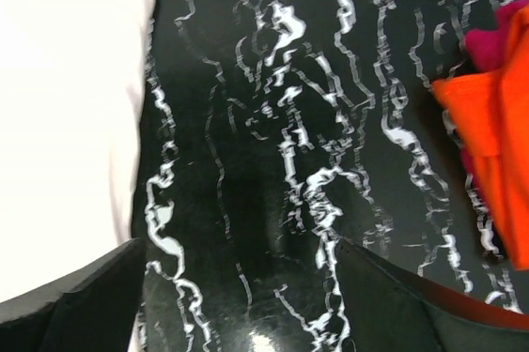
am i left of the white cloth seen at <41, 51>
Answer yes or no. No
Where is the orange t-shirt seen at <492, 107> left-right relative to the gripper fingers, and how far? Right: 19.8 centimeters
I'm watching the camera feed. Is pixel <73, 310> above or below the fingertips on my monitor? Below
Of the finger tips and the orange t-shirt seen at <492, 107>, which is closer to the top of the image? The orange t-shirt seen at <492, 107>
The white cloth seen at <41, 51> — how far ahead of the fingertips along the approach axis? 20.6 centimeters
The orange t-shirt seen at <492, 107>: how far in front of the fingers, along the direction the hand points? 15.7 centimeters
